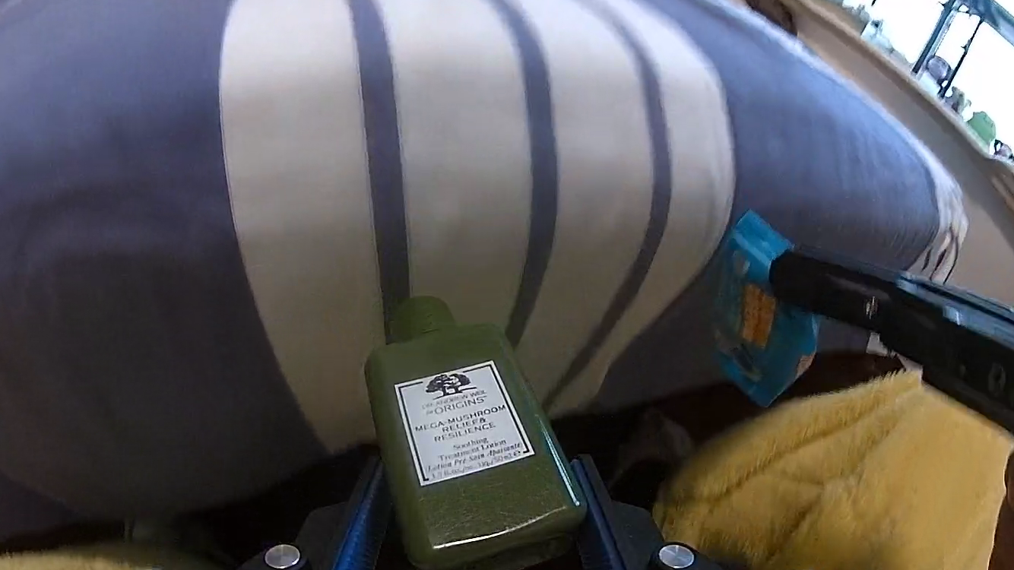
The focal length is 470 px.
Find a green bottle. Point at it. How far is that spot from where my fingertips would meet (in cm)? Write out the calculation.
Where the fingertips would meet: pixel (481, 473), depth ≈ 13.1 cm
Green bottle: pixel (486, 496), depth ≈ 9.3 cm
Forward = object depth - fingertip depth = 9.3 - 13.1 = -3.8 cm
Right of the fingertips ≈ 0.1 cm
Down from the fingertips ≈ -0.5 cm
Straight-line distance = √(forward² + right² + down²) = √((-3.8)² + 0.1² + (-0.5)²) = 3.8 cm
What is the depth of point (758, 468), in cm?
33.9
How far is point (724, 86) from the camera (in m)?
0.169
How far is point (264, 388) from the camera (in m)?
0.176
